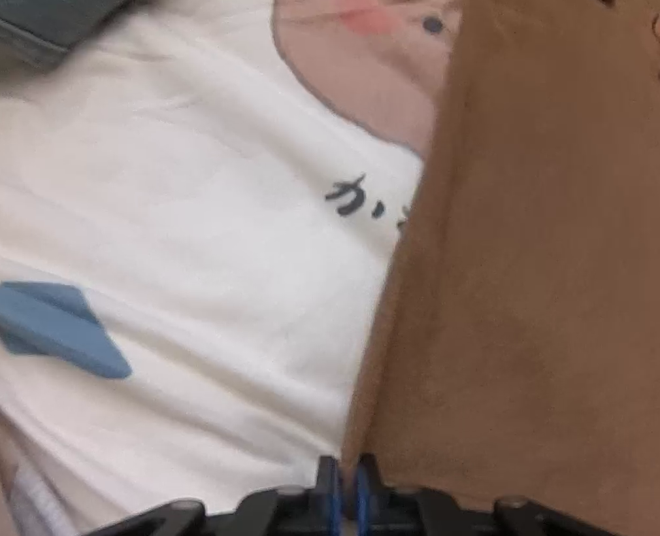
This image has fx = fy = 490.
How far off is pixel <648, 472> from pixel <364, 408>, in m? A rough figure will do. They're about 0.15 m apart.
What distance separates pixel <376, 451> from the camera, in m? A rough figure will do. That's 0.17 m.
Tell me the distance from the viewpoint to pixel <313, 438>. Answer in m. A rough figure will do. About 0.17 m.
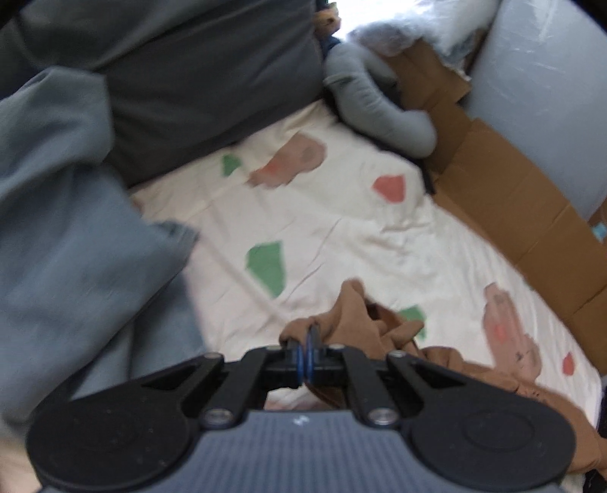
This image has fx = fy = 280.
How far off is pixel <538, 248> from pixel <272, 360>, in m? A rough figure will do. They're about 0.70 m apart.
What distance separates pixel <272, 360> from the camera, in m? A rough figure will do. That's 0.10 m.
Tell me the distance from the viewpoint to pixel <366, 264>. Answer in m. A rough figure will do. About 0.40 m.
